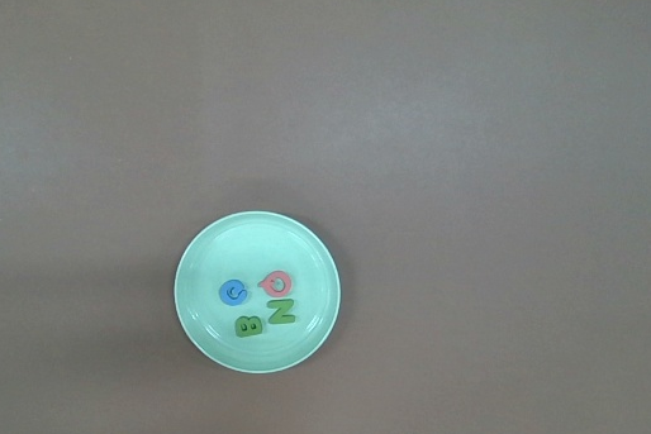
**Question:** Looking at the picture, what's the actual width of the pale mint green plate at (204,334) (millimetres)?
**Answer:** 200 millimetres

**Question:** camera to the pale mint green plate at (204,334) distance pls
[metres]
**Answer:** 0.609 metres

